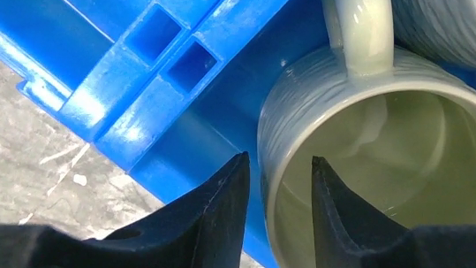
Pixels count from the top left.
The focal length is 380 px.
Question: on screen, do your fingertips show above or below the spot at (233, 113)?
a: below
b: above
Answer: a

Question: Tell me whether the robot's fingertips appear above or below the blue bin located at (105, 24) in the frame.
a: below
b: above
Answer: a

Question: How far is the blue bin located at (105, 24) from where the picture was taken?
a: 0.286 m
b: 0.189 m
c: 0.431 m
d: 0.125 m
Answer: b

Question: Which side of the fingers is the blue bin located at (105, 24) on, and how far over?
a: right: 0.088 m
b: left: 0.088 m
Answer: b

